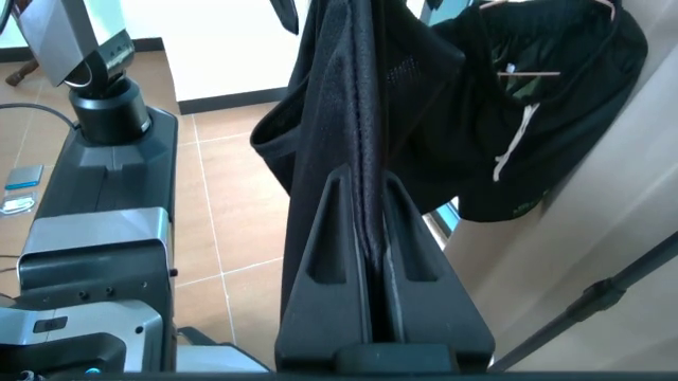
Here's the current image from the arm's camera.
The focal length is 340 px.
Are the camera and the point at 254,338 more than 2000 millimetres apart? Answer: No.
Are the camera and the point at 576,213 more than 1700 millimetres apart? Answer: No.
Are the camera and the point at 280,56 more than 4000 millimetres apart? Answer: No.
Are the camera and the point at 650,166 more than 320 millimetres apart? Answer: Yes.
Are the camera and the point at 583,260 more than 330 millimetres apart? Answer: Yes.
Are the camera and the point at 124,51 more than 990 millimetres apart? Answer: No.
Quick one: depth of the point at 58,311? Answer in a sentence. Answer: The point at 58,311 sits about 340 millimetres away.
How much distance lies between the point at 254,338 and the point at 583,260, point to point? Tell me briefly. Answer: approx 994 millimetres
